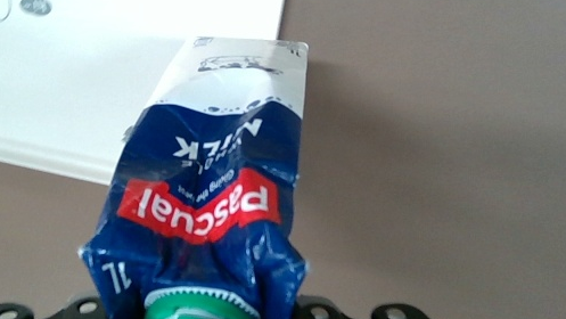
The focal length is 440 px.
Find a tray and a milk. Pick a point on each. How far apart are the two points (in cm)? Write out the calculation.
Tray: at (71, 66), depth ≈ 37.7 cm
Milk: at (207, 182), depth ≈ 13.8 cm
Offset across the image ≈ 14.5 cm
Depth offset = 37.7 - 13.8 = 23.9 cm
Total distance = √(offset across the image² + depth offset²) = √(14.5² + 23.9²) = 28.0 cm
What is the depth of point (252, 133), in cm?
14.9
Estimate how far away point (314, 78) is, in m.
0.35
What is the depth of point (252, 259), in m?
0.11
